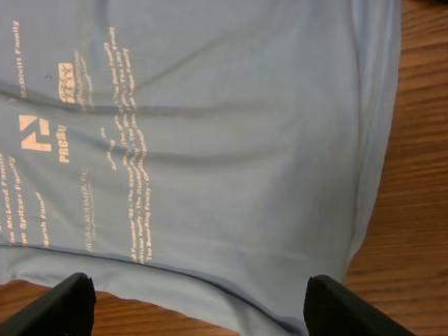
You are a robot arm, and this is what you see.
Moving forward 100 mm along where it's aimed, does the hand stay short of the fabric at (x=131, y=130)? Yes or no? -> Yes.
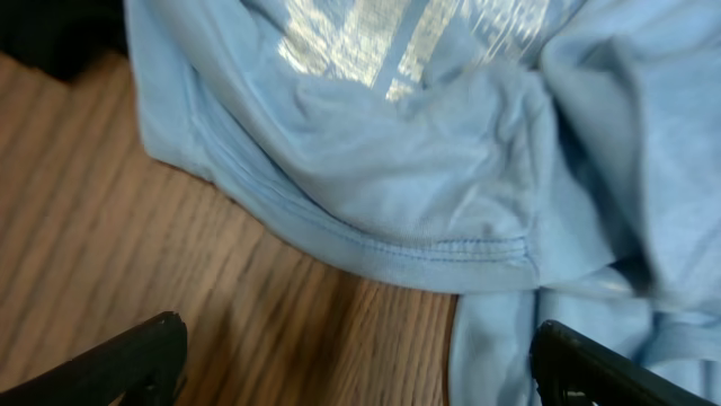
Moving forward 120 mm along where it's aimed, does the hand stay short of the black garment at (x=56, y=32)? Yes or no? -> No.
